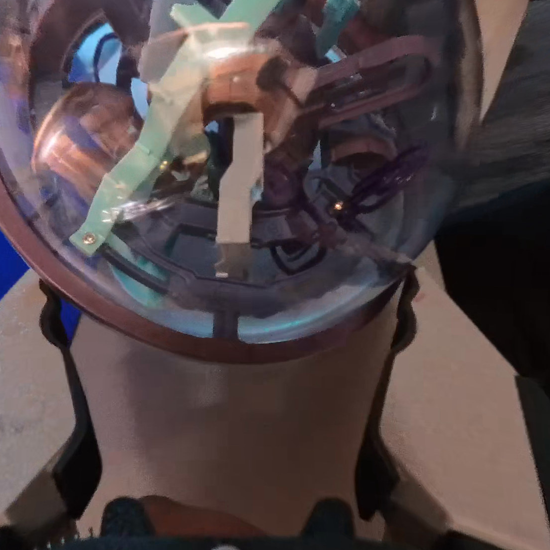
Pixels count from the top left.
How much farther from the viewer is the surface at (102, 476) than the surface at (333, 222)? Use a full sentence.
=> In this image, the surface at (102, 476) is behind the surface at (333, 222) by roughly 9.3 centimetres.
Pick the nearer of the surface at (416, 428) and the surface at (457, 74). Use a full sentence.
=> Of the surface at (457, 74) and the surface at (416, 428), the one nearer the lens is the surface at (416, 428).
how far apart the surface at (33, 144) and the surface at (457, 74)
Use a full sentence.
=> Measured in 3D, the distance from the surface at (33, 144) to the surface at (457, 74) is 10.2 centimetres.
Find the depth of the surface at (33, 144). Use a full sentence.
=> From the viewpoint of this photo, the surface at (33, 144) is 8.5 centimetres away.
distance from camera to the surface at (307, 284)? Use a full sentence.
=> The surface at (307, 284) appears at a camera distance of 10.4 centimetres.
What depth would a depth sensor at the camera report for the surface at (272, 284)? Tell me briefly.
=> The depth of the surface at (272, 284) is 10.1 centimetres.
